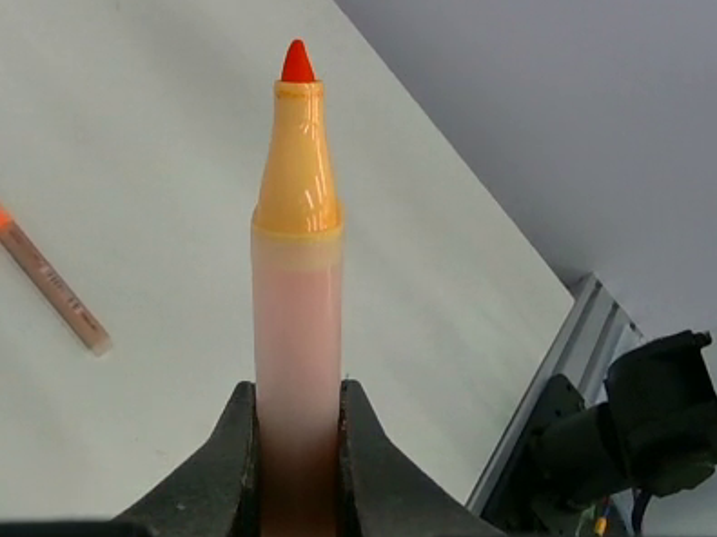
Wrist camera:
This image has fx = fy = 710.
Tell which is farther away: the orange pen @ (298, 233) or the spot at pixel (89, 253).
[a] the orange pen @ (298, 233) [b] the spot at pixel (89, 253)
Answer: [b] the spot at pixel (89, 253)
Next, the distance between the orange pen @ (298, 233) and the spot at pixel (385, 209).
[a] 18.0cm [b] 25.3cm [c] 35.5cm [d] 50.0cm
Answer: [d] 50.0cm
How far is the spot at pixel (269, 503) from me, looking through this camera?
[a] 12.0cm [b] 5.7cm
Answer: [a] 12.0cm
